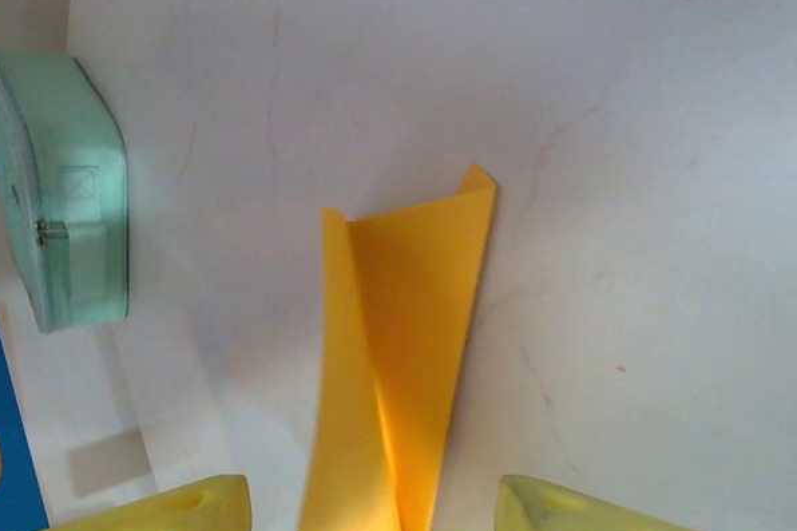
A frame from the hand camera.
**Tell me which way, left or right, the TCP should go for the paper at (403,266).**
right

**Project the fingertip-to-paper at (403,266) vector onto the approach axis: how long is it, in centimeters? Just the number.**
13

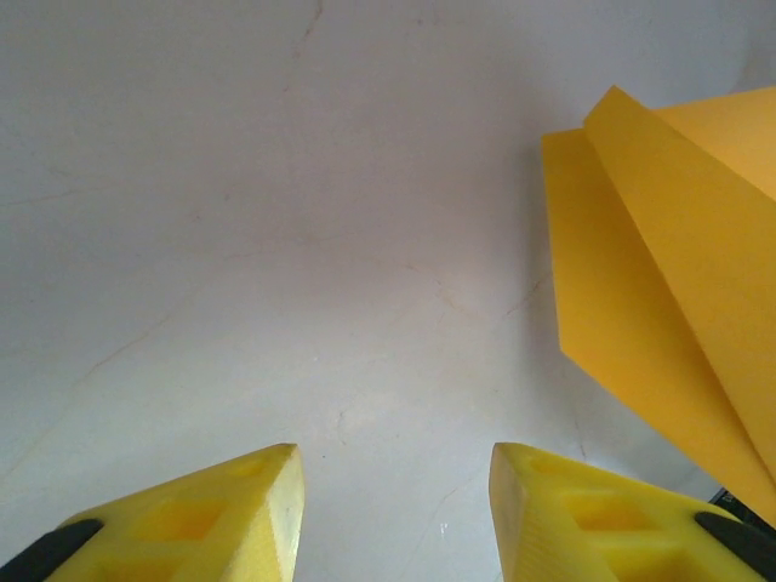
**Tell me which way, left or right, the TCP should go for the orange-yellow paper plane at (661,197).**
right

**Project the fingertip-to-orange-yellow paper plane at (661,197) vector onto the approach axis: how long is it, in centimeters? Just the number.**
10

